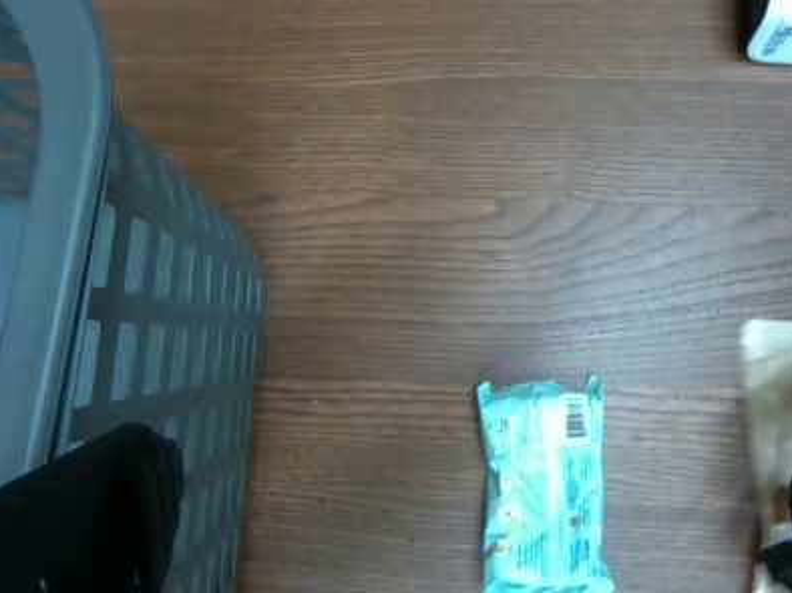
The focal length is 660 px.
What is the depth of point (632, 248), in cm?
43.2
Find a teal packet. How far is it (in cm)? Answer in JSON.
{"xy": [543, 415], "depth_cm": 39.4}
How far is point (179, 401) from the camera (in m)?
0.266
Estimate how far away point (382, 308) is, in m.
0.428
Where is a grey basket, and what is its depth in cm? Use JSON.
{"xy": [51, 288], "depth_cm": 15.2}
